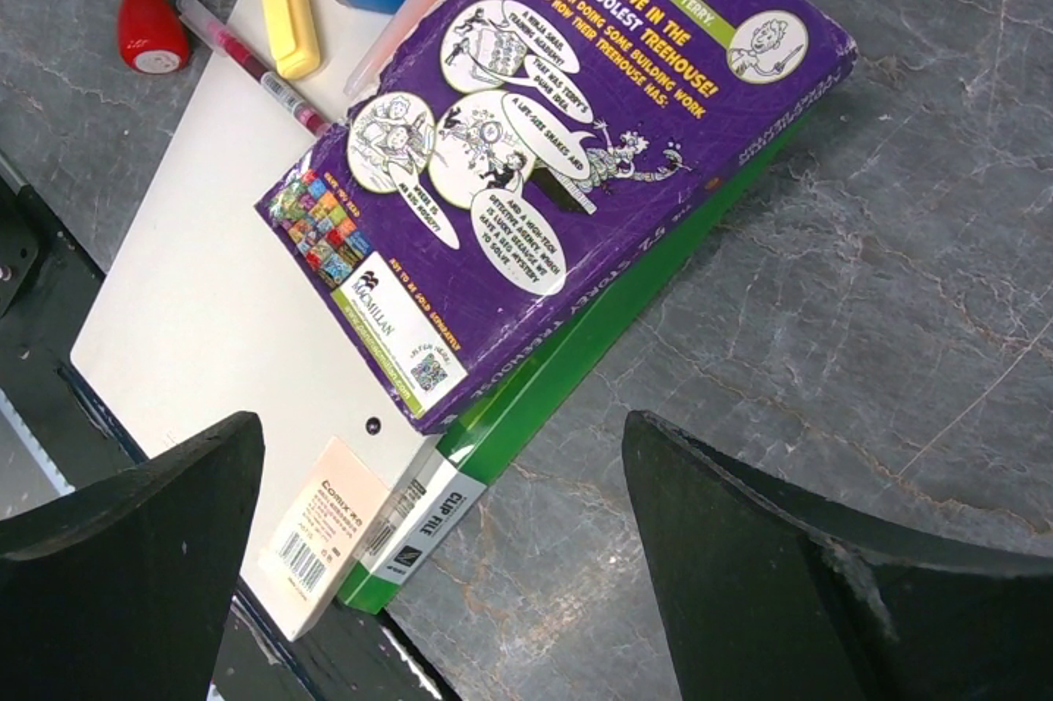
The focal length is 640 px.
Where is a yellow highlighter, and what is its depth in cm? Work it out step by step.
Pixel: (298, 56)
Edge pixels: (268, 40), (314, 31)
Size in the image = √((314 - 268)² + (40 - 31)²) = 47 px
Actual size ≈ 2.3 cm
Distance from the camera = focal length · actual size / size in the image = 640 · 2.3 / 47 = 31.3 cm
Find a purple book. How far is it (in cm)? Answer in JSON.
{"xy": [566, 113], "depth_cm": 23.0}
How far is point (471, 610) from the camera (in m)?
0.305
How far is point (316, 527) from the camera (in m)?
0.298
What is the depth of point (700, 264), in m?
0.261
